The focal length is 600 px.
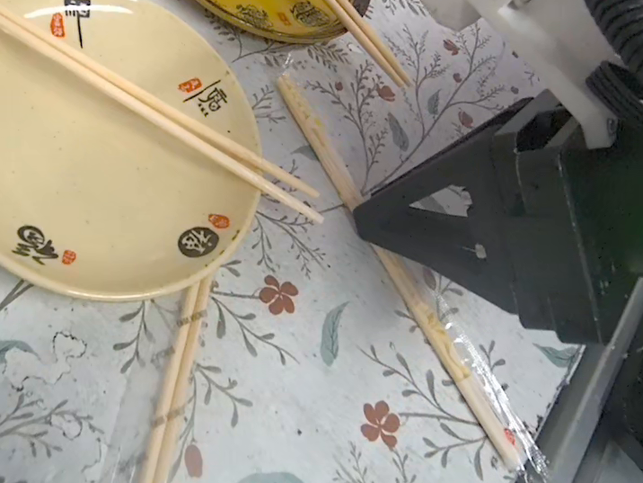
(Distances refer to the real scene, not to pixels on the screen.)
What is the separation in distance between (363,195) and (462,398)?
0.313 ft

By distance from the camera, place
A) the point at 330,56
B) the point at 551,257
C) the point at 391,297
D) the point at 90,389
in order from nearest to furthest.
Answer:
1. the point at 90,389
2. the point at 551,257
3. the point at 391,297
4. the point at 330,56

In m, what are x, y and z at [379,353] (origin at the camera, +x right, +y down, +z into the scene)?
(0.021, 0.045, 0.282)

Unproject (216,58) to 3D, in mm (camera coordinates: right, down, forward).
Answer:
(-51, -82, 282)

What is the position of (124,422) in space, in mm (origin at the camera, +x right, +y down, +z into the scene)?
(-70, 60, 208)

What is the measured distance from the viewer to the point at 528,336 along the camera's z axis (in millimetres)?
338

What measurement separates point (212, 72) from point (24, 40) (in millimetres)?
90

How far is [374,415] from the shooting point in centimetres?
26.8

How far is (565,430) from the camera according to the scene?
32.6cm

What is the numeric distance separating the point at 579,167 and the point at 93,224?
17.2 cm

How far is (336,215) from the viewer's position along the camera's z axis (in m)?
0.302

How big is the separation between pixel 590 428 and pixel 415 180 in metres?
0.146

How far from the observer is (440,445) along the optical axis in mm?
281

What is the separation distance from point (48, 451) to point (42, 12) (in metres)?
0.176

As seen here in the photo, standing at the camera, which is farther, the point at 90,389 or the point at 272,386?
the point at 272,386

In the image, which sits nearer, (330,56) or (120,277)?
(120,277)

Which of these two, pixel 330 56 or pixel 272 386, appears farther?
pixel 330 56

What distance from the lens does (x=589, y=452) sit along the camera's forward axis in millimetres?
328

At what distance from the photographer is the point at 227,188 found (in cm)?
26.3

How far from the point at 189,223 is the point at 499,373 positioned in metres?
0.161

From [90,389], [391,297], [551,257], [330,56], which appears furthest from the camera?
[330,56]

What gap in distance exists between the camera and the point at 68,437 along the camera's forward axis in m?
0.195

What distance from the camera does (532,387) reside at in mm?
325
